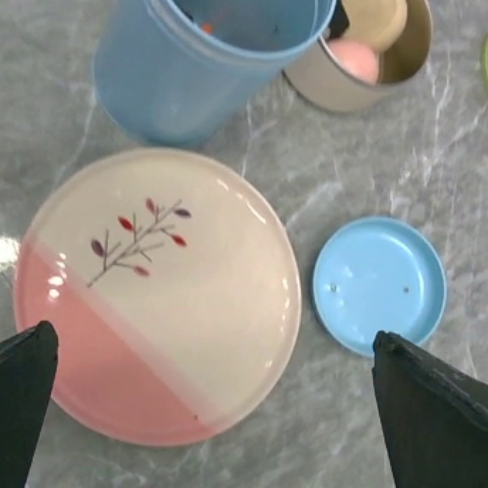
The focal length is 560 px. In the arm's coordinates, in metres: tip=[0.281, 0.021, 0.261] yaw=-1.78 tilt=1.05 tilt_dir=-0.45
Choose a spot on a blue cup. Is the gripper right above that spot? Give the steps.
Blue cup: at (219, 9)
Where the gripper would land: (84, 341)
Gap right in the picture: about 0.077 m
Gap up in the picture: about 0.235 m
Picture right, in the arm's axes = (cos(yaw), sin(yaw)) = (cos(-1.78), sin(-1.78)) = (-0.208, -0.978)
Picture up, in the arm's axes = (-sin(yaw), cos(yaw)) = (0.978, -0.208)
Move = gap right * picture right + gap up * picture up = 0.077 * (-0.208, -0.978) + 0.235 * (0.978, -0.208) = (0.214, -0.124) m
Goal = tip + move = (0.281, 0.021) + (0.214, -0.124) = (0.495, -0.103) m
Length of the move = sqrt(0.214^2 + (-0.124)^2) = 0.247 m
Lined up (within 0.02 m)? 0.247 >= 0.02, so no
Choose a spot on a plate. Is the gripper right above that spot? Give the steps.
Plate: at (159, 265)
Where the gripper would land: (84, 341)
Gap right in the picture: about 0.051 m
Gap up in the picture: about 0.055 m
Picture right, in the arm's axes = (cos(yaw), sin(yaw)) = (cos(-1.78), sin(-1.78)) = (-0.208, -0.978)
Picture up, in the arm's axes = (-sin(yaw), cos(yaw)) = (0.978, -0.208)
Move = gap right * picture right + gap up * picture up = 0.051 * (-0.208, -0.978) + 0.055 * (0.978, -0.208) = (0.043, -0.061) m
Goal = tip + move = (0.281, 0.021) + (0.043, -0.061) = (0.324, -0.040) m
Length of the move = sqrt(0.043^2 + (-0.061)^2) = 0.075 m
Lined up (within 0.02 m)? 0.075 >= 0.02, so no
